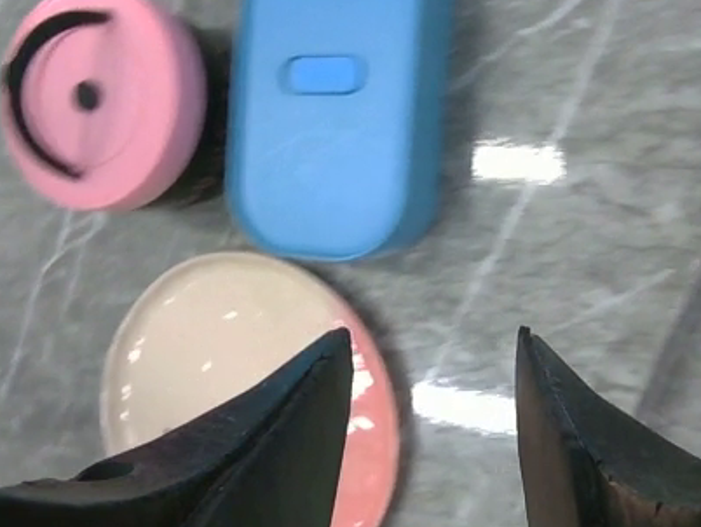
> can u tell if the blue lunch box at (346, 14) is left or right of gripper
left
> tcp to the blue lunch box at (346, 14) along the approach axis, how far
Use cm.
23.2 centimeters
